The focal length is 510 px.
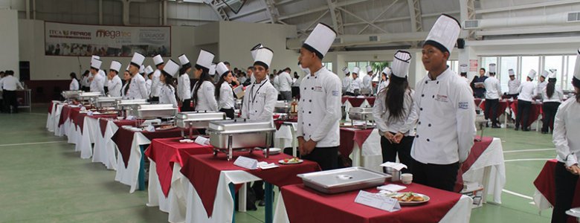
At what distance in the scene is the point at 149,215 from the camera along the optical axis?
13.1 feet

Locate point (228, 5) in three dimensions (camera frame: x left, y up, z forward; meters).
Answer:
(2.36, 4.08, 19.69)

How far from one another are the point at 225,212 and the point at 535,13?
1081 centimetres

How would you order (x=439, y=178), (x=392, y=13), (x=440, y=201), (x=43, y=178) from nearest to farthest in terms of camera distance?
(x=440, y=201), (x=439, y=178), (x=43, y=178), (x=392, y=13)

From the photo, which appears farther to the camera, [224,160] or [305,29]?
[305,29]

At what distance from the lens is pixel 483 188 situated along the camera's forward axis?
4.32 meters

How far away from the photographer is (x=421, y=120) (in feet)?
8.61

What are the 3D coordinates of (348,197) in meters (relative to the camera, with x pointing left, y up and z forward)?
(-0.24, -0.35, 2.09)

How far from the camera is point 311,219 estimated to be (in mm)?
2039

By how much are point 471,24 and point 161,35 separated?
11.5m

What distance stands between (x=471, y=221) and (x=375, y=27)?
43.1 ft

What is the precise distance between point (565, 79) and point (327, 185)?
1181cm

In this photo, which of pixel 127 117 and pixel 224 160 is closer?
pixel 224 160

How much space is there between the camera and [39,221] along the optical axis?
3.86 meters

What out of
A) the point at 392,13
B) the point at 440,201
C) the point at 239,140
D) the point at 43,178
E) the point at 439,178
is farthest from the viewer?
the point at 392,13

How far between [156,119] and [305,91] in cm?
226

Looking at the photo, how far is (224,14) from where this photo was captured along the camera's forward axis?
20516 millimetres

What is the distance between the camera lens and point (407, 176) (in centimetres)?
234

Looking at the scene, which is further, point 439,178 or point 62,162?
point 62,162

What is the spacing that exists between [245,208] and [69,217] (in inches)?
53.7

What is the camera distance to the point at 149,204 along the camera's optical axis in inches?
167

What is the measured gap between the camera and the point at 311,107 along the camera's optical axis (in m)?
3.21

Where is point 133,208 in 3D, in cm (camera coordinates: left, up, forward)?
(129, -80, 421)
